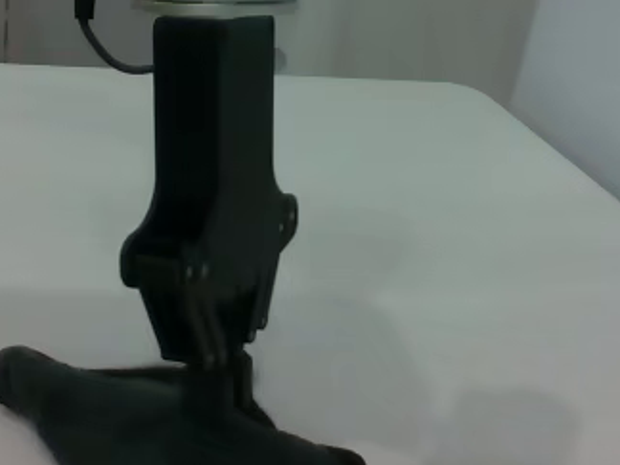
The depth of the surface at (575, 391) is 539 millimeters.
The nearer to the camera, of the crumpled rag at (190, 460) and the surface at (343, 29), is the crumpled rag at (190, 460).
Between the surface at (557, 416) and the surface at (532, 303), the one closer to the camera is the surface at (557, 416).
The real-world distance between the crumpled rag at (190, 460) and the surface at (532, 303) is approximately 253 millimeters.
